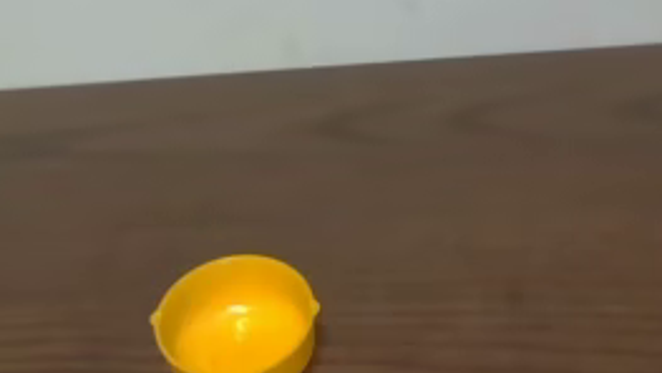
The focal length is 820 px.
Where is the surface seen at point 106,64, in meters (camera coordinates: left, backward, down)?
(0.170, -0.618, -0.092)

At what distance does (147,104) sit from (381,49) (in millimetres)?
177

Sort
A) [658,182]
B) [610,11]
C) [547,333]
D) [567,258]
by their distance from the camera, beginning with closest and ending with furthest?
[547,333] → [567,258] → [658,182] → [610,11]

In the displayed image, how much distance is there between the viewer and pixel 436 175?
0.46 m

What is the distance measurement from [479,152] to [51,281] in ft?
0.81

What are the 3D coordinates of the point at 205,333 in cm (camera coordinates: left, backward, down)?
(5.3, -34.5, 6.2)

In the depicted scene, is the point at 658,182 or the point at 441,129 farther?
the point at 441,129

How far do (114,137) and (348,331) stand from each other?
25.3cm

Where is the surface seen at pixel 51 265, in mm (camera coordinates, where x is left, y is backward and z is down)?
(143, -416, 41)

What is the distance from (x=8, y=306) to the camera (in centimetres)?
39.0

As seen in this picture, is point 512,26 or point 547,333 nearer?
point 547,333

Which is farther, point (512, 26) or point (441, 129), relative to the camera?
point (512, 26)

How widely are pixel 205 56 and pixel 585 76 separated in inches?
10.81

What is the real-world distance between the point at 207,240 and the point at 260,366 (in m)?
0.11

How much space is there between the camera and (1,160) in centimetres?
52.1

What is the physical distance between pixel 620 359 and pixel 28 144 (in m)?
0.39

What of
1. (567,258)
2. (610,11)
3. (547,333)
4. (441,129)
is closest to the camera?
(547,333)

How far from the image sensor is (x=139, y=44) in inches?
24.02

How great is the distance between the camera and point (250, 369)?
32.7 cm

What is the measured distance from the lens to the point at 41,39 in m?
0.61

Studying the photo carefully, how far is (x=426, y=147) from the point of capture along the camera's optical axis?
48.9 centimetres

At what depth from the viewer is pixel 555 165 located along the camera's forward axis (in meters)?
0.46

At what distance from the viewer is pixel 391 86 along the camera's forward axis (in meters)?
0.57
